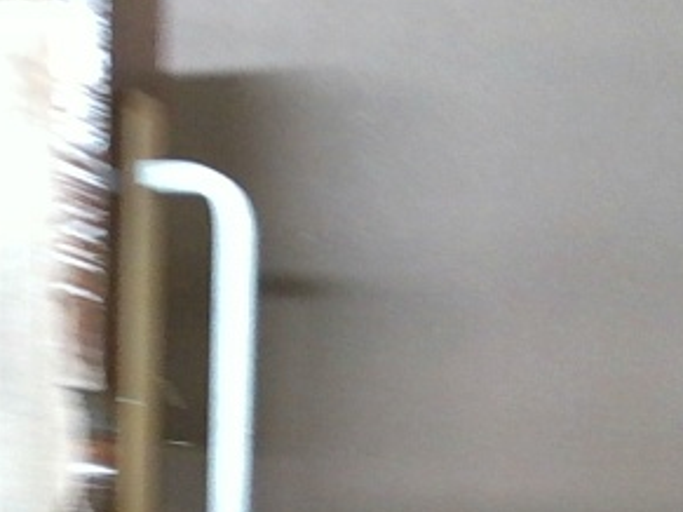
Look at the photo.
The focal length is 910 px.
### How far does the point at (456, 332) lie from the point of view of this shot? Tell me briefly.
Close to 40.2 centimetres.

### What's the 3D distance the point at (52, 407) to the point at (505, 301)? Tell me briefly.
About 19.8 centimetres apart.

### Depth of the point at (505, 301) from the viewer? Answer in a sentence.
I'd estimate 40.0 centimetres.

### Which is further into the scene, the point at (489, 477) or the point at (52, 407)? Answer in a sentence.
The point at (489, 477) is further.

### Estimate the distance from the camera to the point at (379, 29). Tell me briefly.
Maybe 40.6 centimetres.

